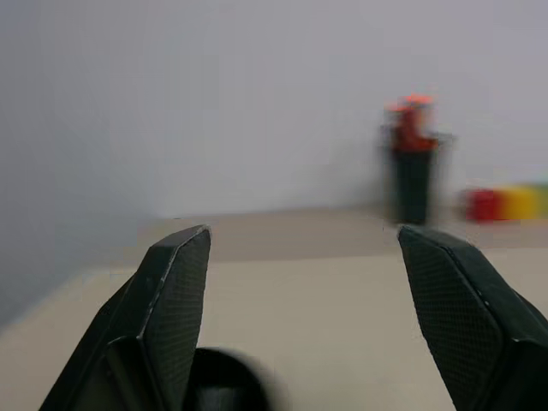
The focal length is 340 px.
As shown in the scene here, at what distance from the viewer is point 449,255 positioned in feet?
0.244

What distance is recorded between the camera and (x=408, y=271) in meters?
0.098

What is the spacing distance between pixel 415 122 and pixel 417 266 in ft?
1.346

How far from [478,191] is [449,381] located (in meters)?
0.481

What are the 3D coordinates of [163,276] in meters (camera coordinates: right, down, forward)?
(-0.022, 0.014, 0.067)

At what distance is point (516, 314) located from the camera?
0.199ft

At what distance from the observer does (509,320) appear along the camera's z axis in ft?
0.195

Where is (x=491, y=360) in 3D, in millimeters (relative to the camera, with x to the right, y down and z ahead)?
(39, 28, 61)

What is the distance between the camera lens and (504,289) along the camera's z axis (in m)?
0.065

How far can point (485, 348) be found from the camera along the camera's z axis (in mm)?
62

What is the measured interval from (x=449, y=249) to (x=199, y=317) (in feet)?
0.208

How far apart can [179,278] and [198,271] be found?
16mm

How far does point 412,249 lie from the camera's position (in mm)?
94

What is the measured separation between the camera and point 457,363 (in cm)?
7.1

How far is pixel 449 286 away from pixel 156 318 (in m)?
0.061

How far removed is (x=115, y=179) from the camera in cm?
74.9

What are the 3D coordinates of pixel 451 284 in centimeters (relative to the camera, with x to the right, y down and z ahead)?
(3.8, 1.7, 7.2)
